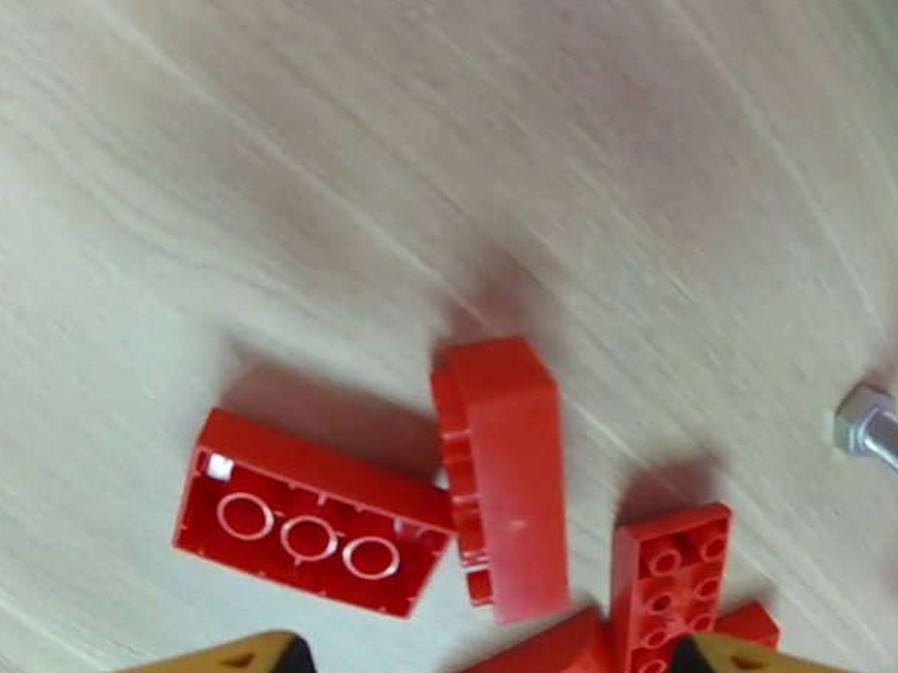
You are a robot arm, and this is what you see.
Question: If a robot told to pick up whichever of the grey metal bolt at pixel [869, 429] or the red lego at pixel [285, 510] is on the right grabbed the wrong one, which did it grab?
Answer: the red lego

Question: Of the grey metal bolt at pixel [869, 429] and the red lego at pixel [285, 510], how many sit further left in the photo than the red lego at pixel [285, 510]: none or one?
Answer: none

